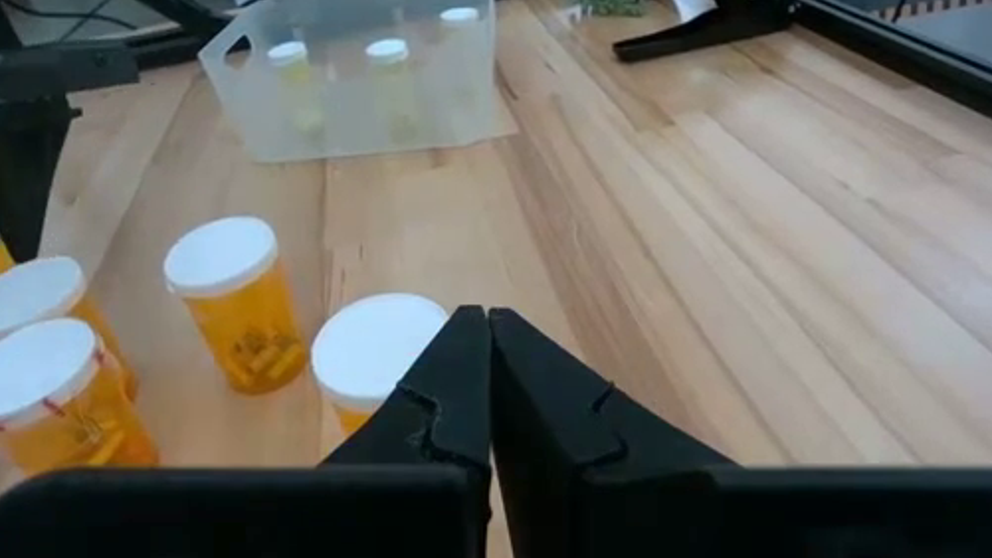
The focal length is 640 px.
Suppose a coordinate system puts the white cap seen at (371, 343) at a higher x than the bottle cap seen at (32, 293). Toward which image side, right or left, does x increase?

right

Putting the white cap seen at (371, 343) into the spot the bottle cap seen at (32, 293) currently occupies means moving it which way in the image, left or right?

left

